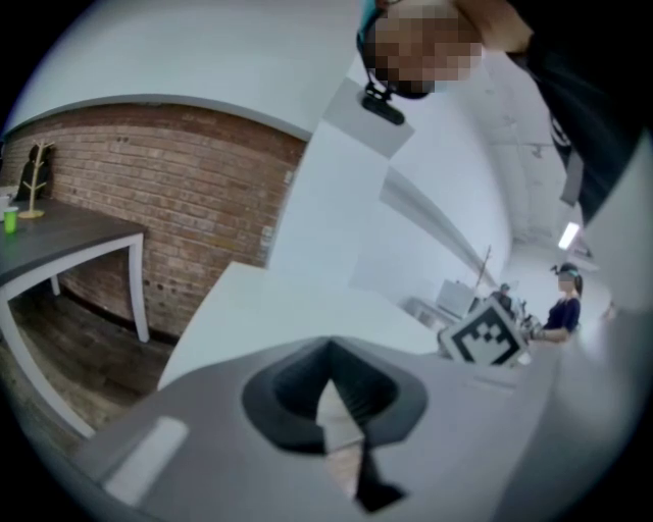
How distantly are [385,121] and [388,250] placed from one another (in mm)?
798

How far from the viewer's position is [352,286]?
1.05 meters

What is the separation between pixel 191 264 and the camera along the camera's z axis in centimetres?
65.4

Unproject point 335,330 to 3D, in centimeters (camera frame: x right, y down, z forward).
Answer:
(2.2, 18.3, 38.1)

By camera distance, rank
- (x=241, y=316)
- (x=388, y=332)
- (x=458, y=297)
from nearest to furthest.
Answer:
(x=241, y=316) → (x=388, y=332) → (x=458, y=297)

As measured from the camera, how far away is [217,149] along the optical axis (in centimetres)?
55.5

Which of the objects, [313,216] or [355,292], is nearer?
[313,216]

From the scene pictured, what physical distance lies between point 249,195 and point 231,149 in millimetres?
255

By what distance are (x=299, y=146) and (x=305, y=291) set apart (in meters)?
0.72

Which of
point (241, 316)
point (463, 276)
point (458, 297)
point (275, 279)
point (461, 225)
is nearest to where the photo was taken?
point (241, 316)

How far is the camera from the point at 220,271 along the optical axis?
2.373 feet

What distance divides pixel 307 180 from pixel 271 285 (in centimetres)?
43.6

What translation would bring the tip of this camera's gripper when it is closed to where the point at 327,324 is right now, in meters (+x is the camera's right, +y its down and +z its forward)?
(-0.007, 0.118, 0.285)

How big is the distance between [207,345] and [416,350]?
20.33 inches

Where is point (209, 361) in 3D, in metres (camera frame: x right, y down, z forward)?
(-0.169, 0.146, 0.168)

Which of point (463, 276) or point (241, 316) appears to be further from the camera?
point (463, 276)

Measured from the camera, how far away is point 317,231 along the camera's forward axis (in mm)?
661

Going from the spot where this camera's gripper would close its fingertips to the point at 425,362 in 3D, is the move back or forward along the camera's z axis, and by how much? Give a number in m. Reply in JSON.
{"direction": "back", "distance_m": 0.053}

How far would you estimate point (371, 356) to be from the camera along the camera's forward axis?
72 mm

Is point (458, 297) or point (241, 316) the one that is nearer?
point (241, 316)

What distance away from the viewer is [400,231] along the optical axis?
1071 mm

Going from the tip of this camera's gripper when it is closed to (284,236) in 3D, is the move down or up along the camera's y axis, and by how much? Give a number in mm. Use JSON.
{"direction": "up", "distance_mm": 156}

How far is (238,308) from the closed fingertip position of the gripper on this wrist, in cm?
30.1

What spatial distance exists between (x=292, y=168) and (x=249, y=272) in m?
0.56

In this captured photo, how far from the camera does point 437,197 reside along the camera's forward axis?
3.046 feet

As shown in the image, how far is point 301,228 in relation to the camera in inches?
24.97

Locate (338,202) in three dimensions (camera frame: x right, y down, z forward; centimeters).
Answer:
(5.2, -26.0, 65.6)
